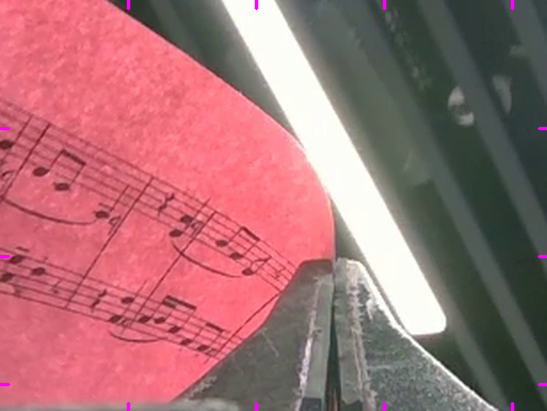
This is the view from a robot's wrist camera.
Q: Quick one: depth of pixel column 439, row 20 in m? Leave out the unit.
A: 1.27
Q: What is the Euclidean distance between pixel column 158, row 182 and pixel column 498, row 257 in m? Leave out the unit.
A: 1.42
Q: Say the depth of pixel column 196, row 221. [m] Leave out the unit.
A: 0.16
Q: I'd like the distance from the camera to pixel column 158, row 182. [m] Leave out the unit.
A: 0.15
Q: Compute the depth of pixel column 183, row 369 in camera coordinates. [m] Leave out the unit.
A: 0.17
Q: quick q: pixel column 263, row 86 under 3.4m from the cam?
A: yes
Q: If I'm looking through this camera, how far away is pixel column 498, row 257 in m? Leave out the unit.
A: 1.49
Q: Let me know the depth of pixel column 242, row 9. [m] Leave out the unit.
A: 1.47
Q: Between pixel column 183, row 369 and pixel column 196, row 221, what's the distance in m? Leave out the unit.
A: 0.03
